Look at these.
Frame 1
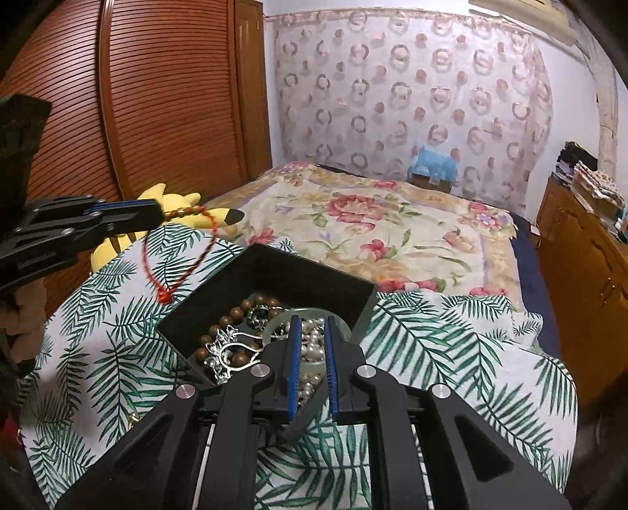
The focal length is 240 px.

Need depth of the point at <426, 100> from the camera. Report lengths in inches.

The scene depth at the point at <426, 100> is 52.7 inches.

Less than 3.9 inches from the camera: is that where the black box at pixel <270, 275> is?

No

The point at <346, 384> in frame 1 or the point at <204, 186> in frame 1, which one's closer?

Comparing how far the point at <204, 186> in frame 1 and the point at <346, 384> in frame 1 are from the camera, the nearer is the point at <346, 384> in frame 1.

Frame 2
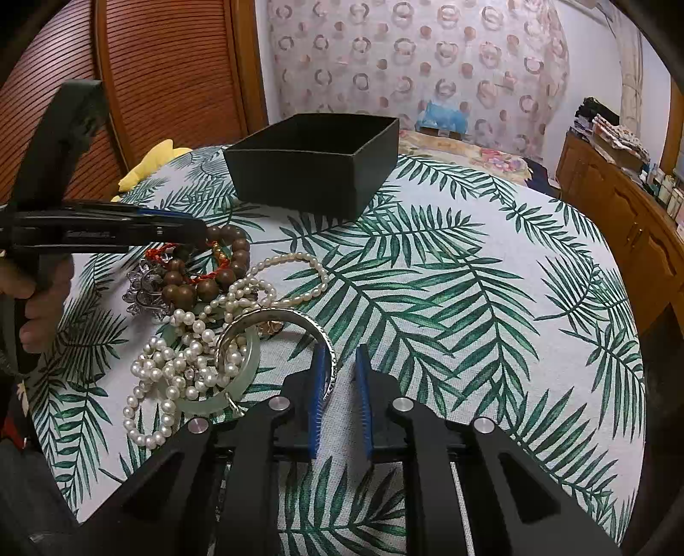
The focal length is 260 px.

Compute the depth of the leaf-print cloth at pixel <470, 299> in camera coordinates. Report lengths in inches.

Judging by eye, the leaf-print cloth at pixel <470, 299> is 5.9 inches from the camera.

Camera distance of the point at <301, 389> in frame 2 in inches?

The distance from the camera to the point at <301, 389> in frame 2 is 3.5 inches.

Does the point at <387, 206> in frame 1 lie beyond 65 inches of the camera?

No

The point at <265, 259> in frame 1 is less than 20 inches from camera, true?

Yes

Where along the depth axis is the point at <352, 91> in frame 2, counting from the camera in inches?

The point at <352, 91> in frame 2 is at a depth of 64.3 inches.

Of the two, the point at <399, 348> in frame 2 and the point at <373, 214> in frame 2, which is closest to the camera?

When the point at <399, 348> in frame 2 and the point at <373, 214> in frame 2 are compared by distance to the camera, the closer is the point at <399, 348> in frame 2.

